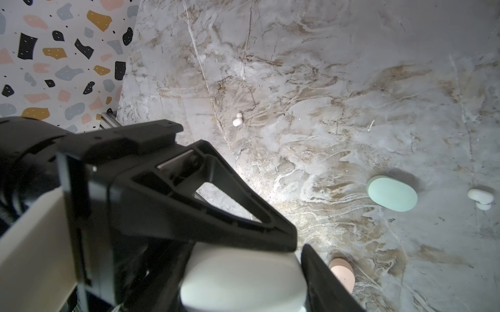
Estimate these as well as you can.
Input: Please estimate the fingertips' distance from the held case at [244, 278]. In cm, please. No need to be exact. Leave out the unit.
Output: 2
